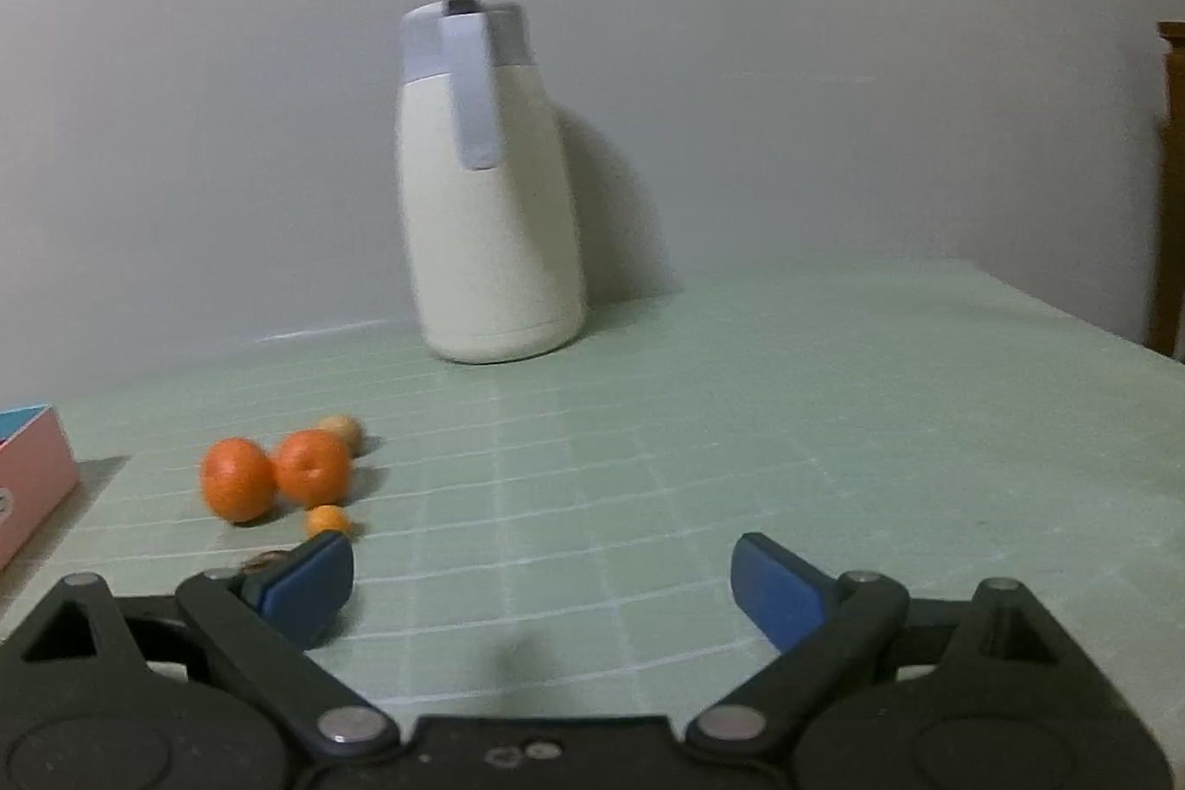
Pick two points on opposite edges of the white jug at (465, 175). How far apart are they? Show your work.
Actual size ≈ 12.3 cm
Opposite edges: (399, 185), (563, 162)
Size in pixels = √((563 - 399)² + (185 - 162)²) = 166 px
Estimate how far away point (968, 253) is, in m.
0.61
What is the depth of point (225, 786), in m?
0.04
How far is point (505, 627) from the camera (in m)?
0.22
